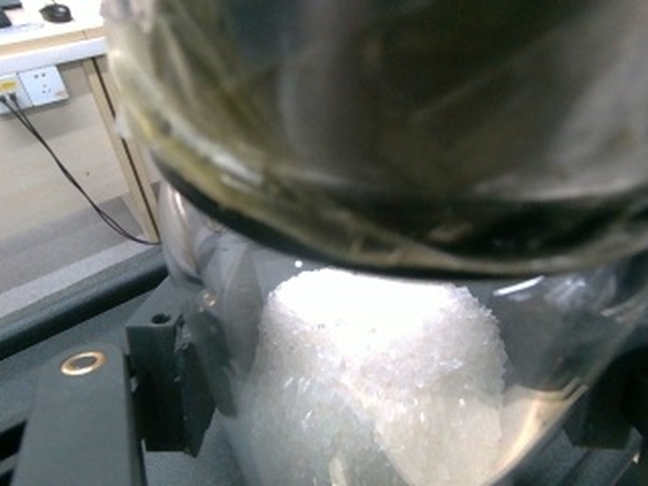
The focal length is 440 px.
Query: Depth of the surface at [45, 31] from the viewer?
(a) 4.79 metres (b) 8.54 metres (c) 2.69 metres (d) 1.51 metres
Result: (d)
Query: Let me know the depth of the surface at [23, 197].
(a) 0.72 metres (b) 1.69 metres (c) 0.47 metres (d) 1.10 metres
Result: (b)
Query: At what distance from the camera does the surface at [37, 171] appear?
(a) 0.18 metres (b) 0.38 metres (c) 0.80 metres (d) 1.68 metres
Result: (d)
Query: 4 metres — is the surface at [92, 158] closer than that to the camera?
(a) Yes (b) No
Result: (a)
Query: From this vantage point, how far off is the surface at [152, 227]?
(a) 1.72 metres (b) 0.99 metres
Result: (a)
Query: How far does the camera sit from the surface at [15, 152]?
(a) 2.81 metres (b) 1.61 metres (c) 4.93 metres (d) 0.92 metres
Result: (b)
Query: Kindly provide the distance between the surface at [92, 158] and the surface at [37, 171].
(a) 0.12 metres (b) 0.20 metres
Result: (b)
Query: Looking at this photo, what's the depth of the surface at [134, 175]?
(a) 3.75 metres (b) 7.72 metres (c) 1.82 metres (d) 0.88 metres
Result: (c)
